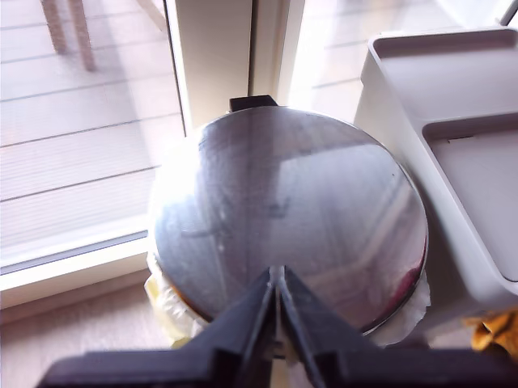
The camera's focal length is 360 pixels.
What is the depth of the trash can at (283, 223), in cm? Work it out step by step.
Actual size ~ 28.6 cm
Edges: (149, 221), (427, 227)
Size in the image = sqrt((427 - 149)**2 + (227 - 221)**2) = 278 px
Depth = focal length * actual size / size in the image = 360 * 28.6 / 278 = 37.0 cm
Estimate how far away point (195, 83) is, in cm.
56.4
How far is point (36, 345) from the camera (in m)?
0.921
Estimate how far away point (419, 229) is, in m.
0.384
